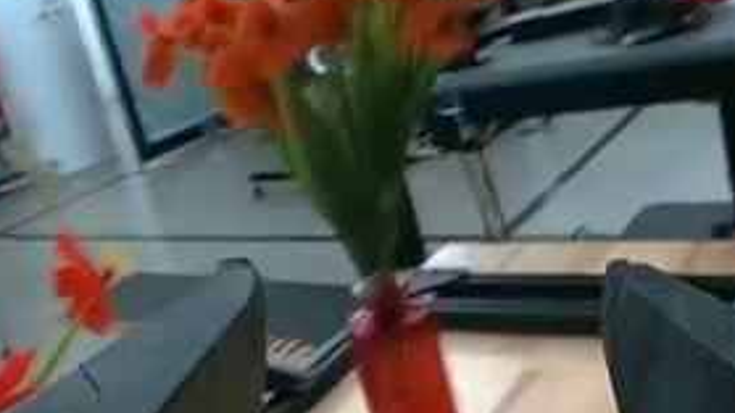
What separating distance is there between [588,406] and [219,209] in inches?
167.47

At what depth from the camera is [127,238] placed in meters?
4.597

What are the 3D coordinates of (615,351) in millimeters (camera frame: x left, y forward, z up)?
(-30, 105, -17)

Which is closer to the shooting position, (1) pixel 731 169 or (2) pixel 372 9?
(2) pixel 372 9

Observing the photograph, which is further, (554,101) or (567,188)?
(567,188)

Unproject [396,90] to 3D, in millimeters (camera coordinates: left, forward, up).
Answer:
(-14, 417, 57)

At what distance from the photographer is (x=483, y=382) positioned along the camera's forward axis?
2.062 feet

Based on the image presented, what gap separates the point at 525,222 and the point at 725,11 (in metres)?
2.367

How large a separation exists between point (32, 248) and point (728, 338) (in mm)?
4876

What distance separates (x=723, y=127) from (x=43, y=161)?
5565mm

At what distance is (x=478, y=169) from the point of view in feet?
3.906

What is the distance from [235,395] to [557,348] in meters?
0.586

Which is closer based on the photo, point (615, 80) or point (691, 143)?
point (615, 80)

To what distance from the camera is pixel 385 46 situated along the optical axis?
1.328ft

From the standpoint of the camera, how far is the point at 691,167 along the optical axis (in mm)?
3441

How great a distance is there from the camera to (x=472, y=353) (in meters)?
0.672

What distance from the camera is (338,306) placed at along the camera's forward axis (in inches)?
123.03

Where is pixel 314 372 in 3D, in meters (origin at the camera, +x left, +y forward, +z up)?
(0.040, 0.665, -0.126)

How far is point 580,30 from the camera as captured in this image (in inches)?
42.44

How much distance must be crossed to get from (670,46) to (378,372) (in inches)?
22.32

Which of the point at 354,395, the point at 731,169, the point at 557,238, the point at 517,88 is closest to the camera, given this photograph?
the point at 354,395

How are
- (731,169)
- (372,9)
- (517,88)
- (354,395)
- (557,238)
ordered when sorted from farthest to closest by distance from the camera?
(557,238) > (517,88) > (731,169) > (354,395) > (372,9)

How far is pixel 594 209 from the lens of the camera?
326.5 cm
